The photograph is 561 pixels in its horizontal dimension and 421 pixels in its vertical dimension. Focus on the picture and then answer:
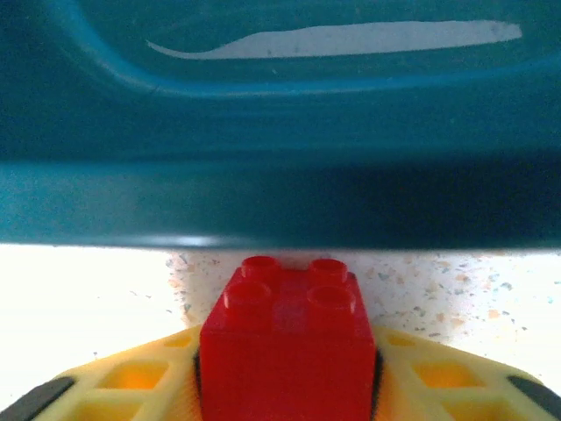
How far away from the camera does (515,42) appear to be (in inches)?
2.94

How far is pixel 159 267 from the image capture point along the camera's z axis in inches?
3.71

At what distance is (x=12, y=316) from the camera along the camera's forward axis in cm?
10.3

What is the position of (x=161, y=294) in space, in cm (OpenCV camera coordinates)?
(-3.4, 2.3, 9.6)

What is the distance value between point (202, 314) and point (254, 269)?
2.7cm

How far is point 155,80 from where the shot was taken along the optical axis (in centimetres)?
8.3

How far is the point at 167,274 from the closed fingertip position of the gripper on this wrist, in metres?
0.04

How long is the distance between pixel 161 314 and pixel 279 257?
0.04 metres

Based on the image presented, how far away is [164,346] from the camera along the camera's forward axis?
0.249ft

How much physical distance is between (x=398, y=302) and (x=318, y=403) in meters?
0.04

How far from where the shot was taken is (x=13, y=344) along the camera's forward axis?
105 millimetres

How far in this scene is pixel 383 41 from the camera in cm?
7.7

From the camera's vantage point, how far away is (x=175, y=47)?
0.08 meters

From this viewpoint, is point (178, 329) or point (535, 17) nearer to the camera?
point (535, 17)

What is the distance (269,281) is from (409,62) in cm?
6.0

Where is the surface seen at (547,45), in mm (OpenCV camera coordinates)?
(58, -37, 74)

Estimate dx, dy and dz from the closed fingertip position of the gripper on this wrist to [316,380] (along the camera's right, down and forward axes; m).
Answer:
(0.005, -0.004, -0.030)

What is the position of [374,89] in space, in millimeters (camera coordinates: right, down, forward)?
(22, -29, 80)

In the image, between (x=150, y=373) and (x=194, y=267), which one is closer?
(x=150, y=373)

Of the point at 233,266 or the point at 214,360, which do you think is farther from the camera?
the point at 233,266

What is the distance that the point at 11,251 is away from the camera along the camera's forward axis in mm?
98

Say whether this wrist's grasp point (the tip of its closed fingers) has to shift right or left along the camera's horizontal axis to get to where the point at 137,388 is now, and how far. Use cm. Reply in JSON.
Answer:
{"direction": "left", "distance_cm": 3.1}

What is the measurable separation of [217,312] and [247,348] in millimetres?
10
